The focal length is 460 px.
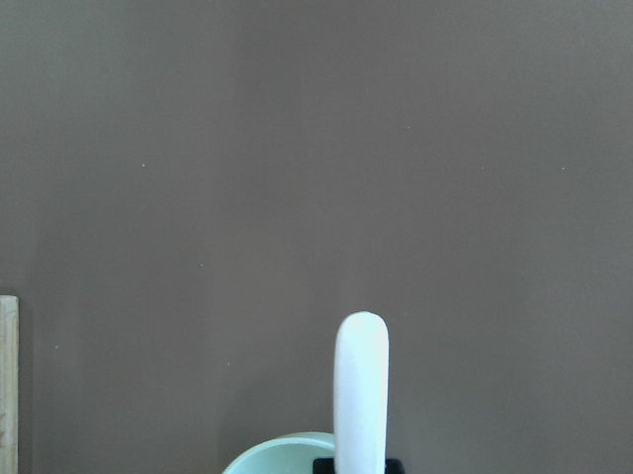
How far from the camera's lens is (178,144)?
35.0 cm

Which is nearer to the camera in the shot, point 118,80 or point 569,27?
point 569,27

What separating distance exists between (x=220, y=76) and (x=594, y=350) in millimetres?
304

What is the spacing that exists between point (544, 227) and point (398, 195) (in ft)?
0.288

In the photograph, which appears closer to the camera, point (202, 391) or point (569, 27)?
point (569, 27)

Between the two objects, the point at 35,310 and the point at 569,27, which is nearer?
the point at 569,27

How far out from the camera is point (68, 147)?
38.6cm

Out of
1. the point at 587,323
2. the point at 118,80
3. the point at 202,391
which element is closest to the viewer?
the point at 587,323

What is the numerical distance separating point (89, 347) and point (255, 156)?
0.209 meters

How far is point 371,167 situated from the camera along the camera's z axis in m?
0.301

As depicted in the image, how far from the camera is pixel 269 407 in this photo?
1.046 feet

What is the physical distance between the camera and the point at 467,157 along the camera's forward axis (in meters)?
0.281

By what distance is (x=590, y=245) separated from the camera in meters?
0.259

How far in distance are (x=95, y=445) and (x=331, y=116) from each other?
319mm

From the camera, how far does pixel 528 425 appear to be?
0.871 feet

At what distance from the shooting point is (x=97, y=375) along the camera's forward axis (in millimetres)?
368

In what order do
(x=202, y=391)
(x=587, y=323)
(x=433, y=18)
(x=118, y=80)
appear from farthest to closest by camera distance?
(x=118, y=80) > (x=202, y=391) > (x=433, y=18) > (x=587, y=323)

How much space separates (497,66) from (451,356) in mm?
180

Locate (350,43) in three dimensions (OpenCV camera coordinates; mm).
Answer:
(22, -129, 308)

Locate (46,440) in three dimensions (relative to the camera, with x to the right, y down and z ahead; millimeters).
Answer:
(-228, 174, 384)

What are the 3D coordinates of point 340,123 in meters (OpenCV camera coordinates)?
(0.015, -0.075, 0.308)

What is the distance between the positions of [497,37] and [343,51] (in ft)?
0.320

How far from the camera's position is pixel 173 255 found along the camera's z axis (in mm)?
349
